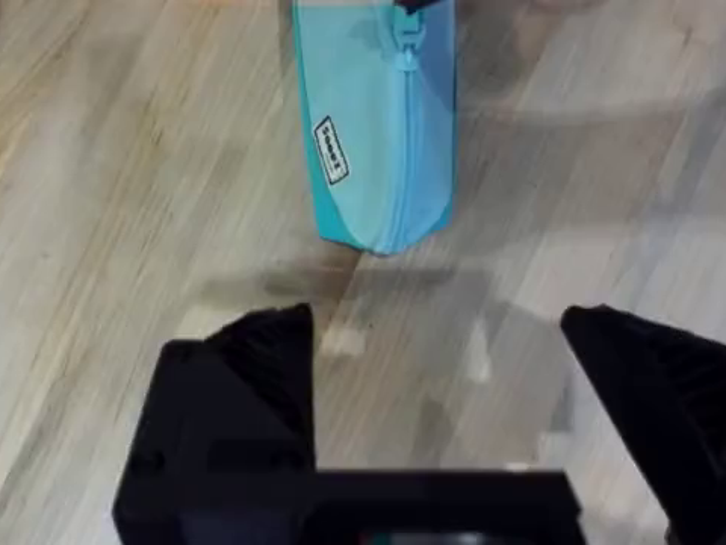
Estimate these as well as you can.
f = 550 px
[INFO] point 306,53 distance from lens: 29.6 centimeters
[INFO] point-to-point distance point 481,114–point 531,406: 17.5 centimeters
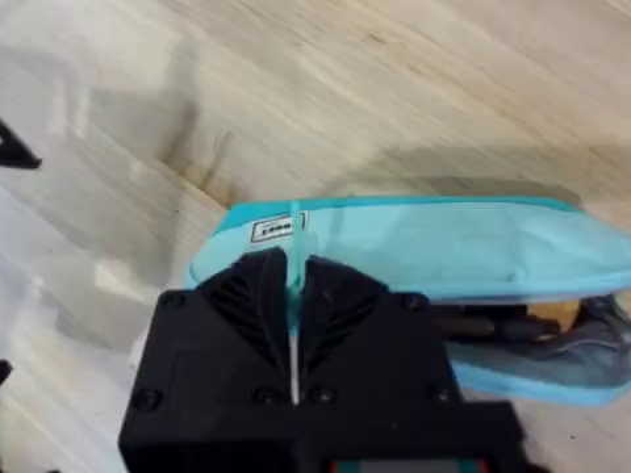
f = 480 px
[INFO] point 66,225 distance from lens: 35.0 centimeters
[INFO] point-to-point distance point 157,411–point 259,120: 23.2 centimeters
